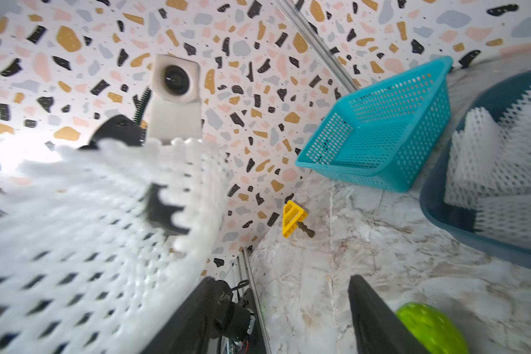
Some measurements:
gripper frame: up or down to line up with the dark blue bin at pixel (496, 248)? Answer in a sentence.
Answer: In the gripper's frame, pointing straight at the dark blue bin at pixel (496, 248) requires the gripper to move down.
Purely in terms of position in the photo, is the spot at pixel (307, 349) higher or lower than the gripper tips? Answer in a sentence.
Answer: In the photo, the spot at pixel (307, 349) appears lower than the gripper tips.
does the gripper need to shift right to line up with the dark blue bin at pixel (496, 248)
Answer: Yep
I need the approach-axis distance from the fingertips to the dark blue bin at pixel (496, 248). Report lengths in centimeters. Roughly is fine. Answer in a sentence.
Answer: Measured along the approach axis, the fingertips are short of the dark blue bin at pixel (496, 248) by 9 cm.
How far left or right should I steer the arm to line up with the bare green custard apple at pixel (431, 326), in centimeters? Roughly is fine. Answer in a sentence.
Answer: The side offset from the fingertips to the bare green custard apple at pixel (431, 326) works out to 15 cm right.
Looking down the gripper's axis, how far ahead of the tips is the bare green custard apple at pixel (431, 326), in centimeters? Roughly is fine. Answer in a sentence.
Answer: Ignoring sideways offset, the bare green custard apple at pixel (431, 326) is ahead of the fingertips along the approach axis by 6 cm.
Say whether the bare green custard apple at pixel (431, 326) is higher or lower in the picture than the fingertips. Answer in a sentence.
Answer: The bare green custard apple at pixel (431, 326) is lower in the picture.
